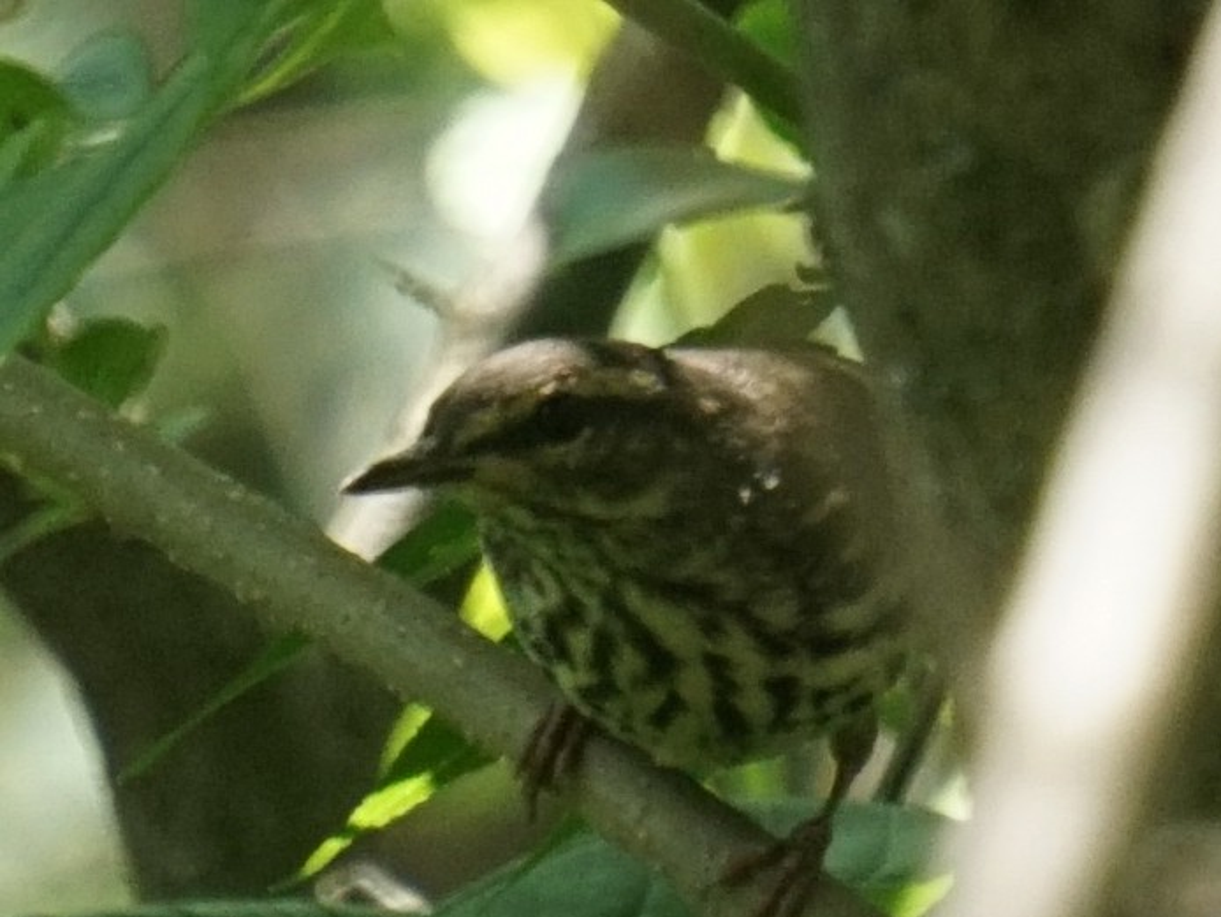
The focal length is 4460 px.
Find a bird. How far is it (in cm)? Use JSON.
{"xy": [681, 555], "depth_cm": 57.1}
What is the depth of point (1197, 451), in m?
0.259
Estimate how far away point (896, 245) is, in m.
0.353
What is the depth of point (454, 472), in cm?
52.7
